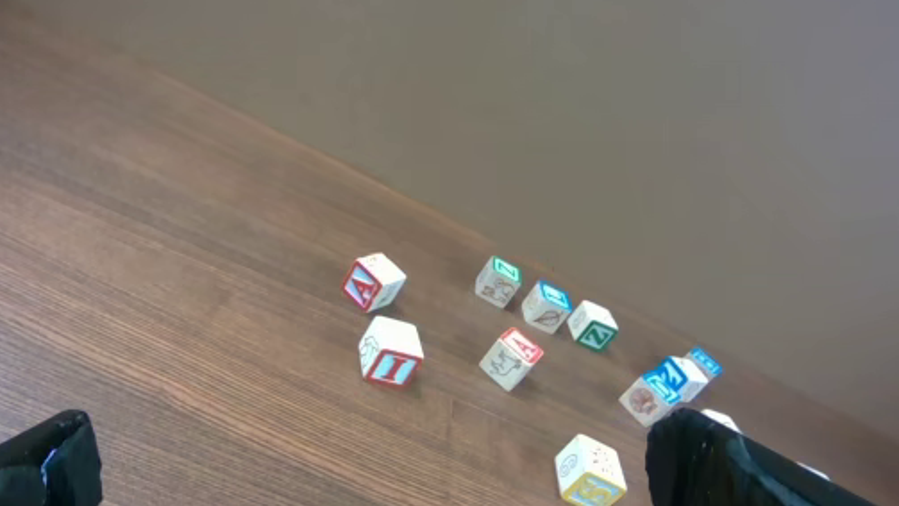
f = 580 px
If the photo were rotated a quarter turn clockwise, would the green-faced cube near column 590, row 322 end up nearer the bottom or top?
bottom

If tape were laid horizontally from the left edge of the picture, which would it reach only using more tape, the red-numbered cube near column 388, row 344 or the cream cube near column 590, row 476?
the cream cube

Advising a photographer using on-camera flash on two matching objects: which risks being overexposed, the red-numbered cube near column 388, row 344 or the green-faced cube near column 590, row 322?
the red-numbered cube

Sliding the red-numbered cube near column 388, row 344 straight sideways in the image until it meets the cream cube near column 590, row 476, which direction would it travel: left or right?
right

If I tell someone to run a cable straight from the camera to one object, which needs less cable, the green-faced cube near column 590, row 322 or the cream cube near column 590, row 476?
the cream cube

Pushing the green-faced cube near column 590, row 322 from its left side in the image, would it travel toward the middle or the edge of the photo?
the edge

